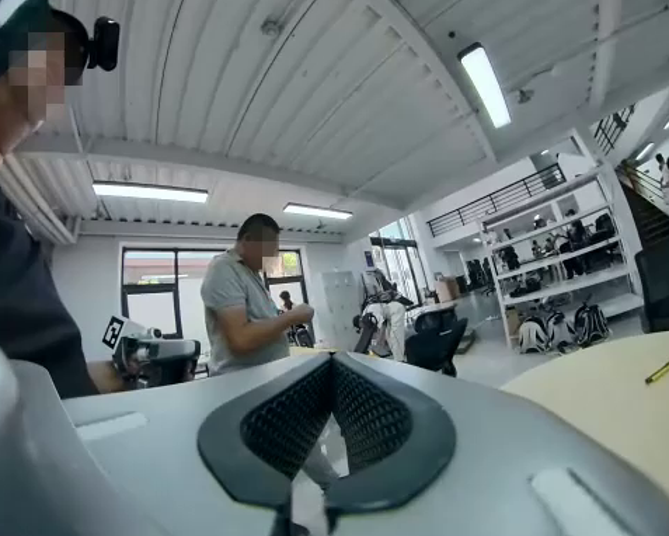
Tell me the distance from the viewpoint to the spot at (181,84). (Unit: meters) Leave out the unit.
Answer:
1.01
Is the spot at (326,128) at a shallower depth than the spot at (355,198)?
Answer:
Yep
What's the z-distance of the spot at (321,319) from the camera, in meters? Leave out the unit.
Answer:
4.39
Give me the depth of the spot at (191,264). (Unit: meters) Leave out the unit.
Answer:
3.47
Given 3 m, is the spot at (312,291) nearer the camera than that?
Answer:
Nope
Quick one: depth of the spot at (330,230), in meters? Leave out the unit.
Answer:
5.18
